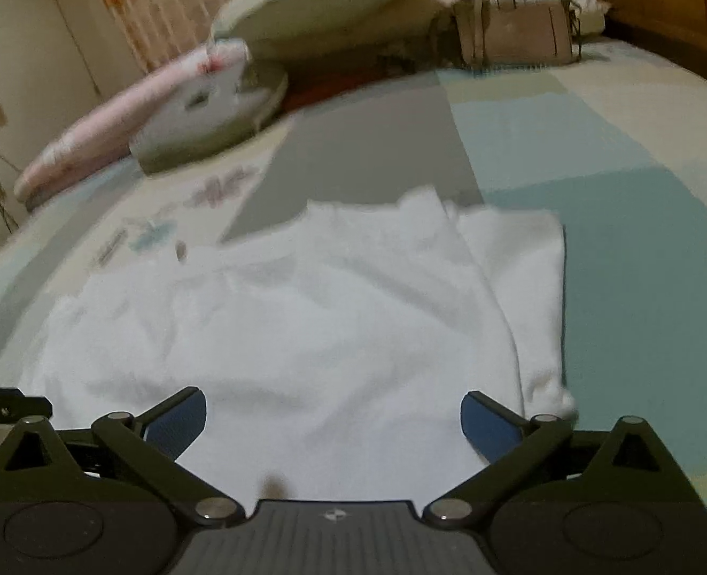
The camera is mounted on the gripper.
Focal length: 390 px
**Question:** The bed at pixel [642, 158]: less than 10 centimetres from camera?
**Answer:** No

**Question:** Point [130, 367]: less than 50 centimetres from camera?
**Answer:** Yes

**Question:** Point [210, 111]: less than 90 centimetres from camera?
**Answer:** Yes

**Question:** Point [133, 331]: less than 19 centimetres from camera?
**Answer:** No

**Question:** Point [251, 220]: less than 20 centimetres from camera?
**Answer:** No

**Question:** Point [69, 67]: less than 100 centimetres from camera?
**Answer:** No

